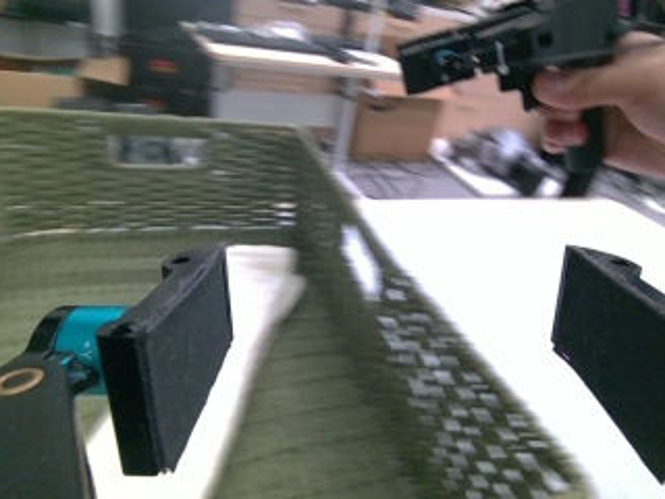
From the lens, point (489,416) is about 19.4 centimetres away.
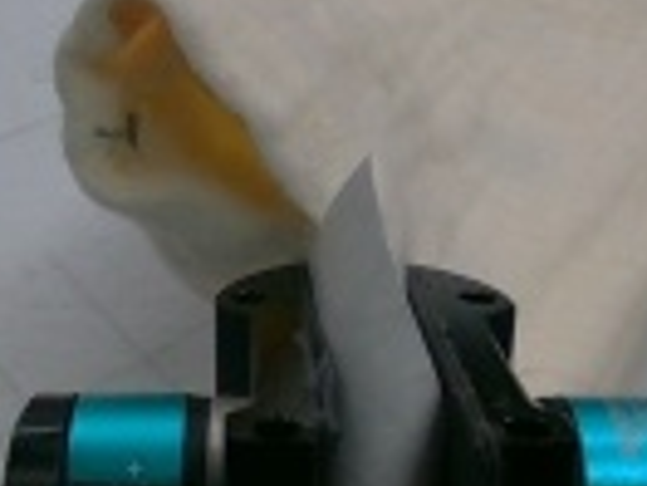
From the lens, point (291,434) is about 7.9 centimetres away.
